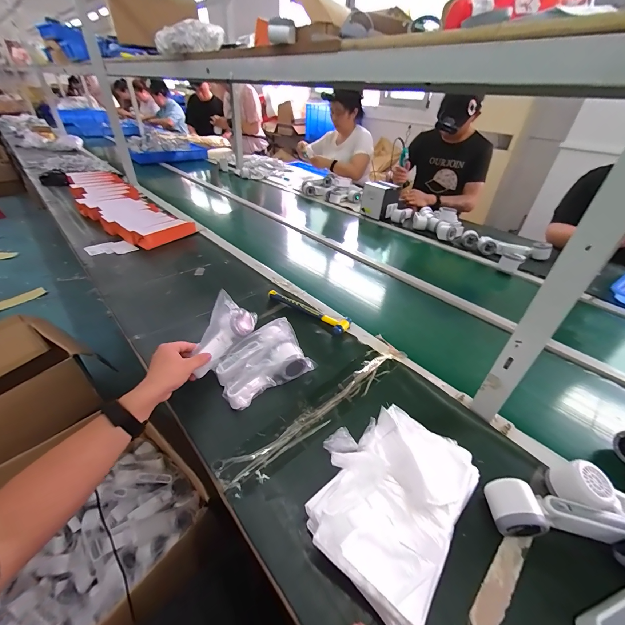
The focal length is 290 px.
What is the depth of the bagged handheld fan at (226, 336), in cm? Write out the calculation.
Edges: (229, 295), (195, 378)
Actual size parallel to the image plane ≈ 18.3 cm
Size in pixels = √((229 - 195)² + (378 - 295)²) = 90 px
Distance from the camera = focal length × actual size / size in pixels = 290 × 18.3 / 90 = 59.0 cm
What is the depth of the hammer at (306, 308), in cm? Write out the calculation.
Edges: (268, 296), (349, 328)
Actual size parallel to the image plane ≈ 22.5 cm
Size in pixels = √((349 - 268)² + (328 - 296)²) = 87 px
Distance from the camera = focal length × actual size / size in pixels = 290 × 22.5 / 87 = 75.0 cm
